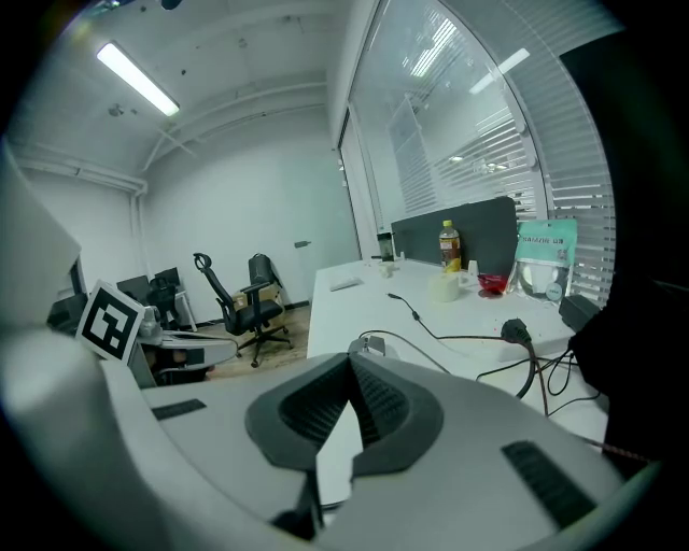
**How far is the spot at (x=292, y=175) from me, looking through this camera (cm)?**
That's 213.4 cm.

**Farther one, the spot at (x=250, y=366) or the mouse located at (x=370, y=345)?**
The spot at (x=250, y=366) is more distant.

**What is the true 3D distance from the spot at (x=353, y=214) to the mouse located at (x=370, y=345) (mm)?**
Best guess: 2263 mm.

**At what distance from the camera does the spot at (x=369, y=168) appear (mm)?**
Estimated at 1309 mm.

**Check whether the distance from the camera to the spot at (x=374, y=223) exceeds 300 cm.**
nope

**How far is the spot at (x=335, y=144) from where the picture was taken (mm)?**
It's 2018 mm away.

